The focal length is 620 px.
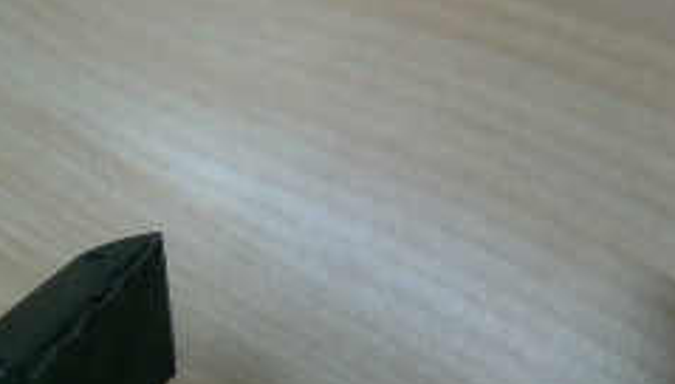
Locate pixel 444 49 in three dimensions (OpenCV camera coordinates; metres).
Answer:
(0.023, -0.030, 0.131)

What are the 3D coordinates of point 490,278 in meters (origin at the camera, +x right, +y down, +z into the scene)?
(0.027, 0.015, 0.108)

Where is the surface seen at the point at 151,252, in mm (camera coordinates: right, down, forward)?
(-26, 8, 87)

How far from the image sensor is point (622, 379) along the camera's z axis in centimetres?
9.7

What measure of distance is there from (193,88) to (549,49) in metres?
0.077

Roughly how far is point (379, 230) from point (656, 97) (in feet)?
0.196

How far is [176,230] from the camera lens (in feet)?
0.411

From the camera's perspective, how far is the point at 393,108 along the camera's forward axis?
0.128 meters

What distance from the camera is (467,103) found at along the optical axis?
12.3 cm

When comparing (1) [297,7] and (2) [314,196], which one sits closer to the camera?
(2) [314,196]

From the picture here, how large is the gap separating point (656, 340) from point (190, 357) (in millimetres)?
82

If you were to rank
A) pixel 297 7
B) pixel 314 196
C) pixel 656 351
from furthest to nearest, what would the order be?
pixel 297 7
pixel 314 196
pixel 656 351

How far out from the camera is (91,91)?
143 mm

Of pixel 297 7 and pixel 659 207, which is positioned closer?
pixel 659 207

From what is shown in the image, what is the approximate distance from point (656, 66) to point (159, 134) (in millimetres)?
103

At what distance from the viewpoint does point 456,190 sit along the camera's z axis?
117mm

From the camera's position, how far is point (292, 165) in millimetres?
126

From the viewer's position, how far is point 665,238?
0.343ft

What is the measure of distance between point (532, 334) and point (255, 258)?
0.053 meters

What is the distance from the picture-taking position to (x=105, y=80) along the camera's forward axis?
0.472 ft

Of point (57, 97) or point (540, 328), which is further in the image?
point (57, 97)

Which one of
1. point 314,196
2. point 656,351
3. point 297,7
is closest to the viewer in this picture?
point 656,351

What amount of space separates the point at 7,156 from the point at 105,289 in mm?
81
